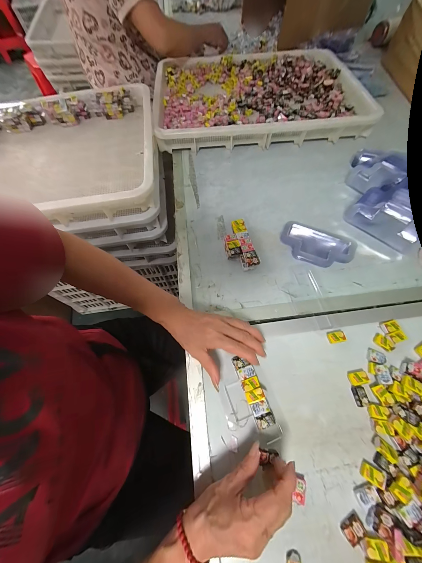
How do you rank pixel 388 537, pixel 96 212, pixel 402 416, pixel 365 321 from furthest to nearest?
pixel 96 212, pixel 365 321, pixel 402 416, pixel 388 537

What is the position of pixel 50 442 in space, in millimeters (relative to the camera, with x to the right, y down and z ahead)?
(-145, 146, 185)

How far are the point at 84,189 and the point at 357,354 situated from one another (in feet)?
2.222

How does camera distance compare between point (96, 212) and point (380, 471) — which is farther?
point (96, 212)

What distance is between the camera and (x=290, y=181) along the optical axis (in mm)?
520

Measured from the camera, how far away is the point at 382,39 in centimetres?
90.9

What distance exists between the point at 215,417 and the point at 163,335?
0.812 ft

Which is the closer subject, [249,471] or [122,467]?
[249,471]

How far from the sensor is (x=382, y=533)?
9.33 inches

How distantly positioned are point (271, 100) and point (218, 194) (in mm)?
428

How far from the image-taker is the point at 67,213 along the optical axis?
0.456 metres

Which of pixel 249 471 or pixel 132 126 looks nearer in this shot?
pixel 249 471

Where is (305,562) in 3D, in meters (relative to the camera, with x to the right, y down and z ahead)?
(0.112, 0.330, 0.240)

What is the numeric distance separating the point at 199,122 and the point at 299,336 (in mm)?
638

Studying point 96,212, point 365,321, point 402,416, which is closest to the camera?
point 402,416

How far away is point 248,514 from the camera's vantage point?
0.202 meters

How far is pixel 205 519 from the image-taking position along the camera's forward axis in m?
0.213

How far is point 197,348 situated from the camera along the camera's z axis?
299 mm

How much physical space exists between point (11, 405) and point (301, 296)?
0.409 meters

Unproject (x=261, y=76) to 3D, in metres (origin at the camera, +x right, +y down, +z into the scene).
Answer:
(0.177, -0.717, 0.714)

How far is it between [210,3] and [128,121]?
1.227 metres

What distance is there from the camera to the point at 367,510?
254 millimetres

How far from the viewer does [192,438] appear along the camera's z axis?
0.952ft
